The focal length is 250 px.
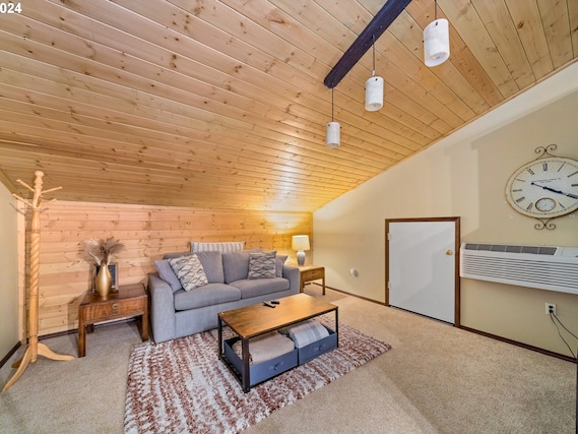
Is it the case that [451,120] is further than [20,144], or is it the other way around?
[451,120]

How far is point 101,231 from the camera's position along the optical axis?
123 inches

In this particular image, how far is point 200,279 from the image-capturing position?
304 centimetres

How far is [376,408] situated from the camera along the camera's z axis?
1675 millimetres

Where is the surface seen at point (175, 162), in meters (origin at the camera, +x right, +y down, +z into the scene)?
(-1.15, -0.56, 2.62)

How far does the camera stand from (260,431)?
4.97 ft

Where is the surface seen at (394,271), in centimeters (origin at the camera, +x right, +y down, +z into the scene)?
(158, 81, 362)

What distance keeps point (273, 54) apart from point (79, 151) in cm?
186

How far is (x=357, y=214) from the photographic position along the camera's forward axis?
13.8 feet

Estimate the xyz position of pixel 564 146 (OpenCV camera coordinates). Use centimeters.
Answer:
(260, -66, 222)

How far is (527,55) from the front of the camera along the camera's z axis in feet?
6.61

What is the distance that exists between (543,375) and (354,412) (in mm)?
1696

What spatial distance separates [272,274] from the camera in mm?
3587

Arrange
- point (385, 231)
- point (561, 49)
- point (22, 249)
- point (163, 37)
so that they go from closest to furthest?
point (163, 37) → point (561, 49) → point (22, 249) → point (385, 231)

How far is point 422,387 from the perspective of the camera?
186cm

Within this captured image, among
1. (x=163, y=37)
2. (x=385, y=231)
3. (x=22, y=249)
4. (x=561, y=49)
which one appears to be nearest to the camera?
(x=163, y=37)

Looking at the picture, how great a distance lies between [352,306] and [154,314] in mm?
2606

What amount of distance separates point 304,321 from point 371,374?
72cm

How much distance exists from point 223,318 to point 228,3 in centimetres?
222

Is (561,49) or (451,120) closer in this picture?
(561,49)

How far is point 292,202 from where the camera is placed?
14.4 feet

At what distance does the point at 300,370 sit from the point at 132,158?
2448mm

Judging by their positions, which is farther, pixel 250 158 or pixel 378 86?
pixel 250 158
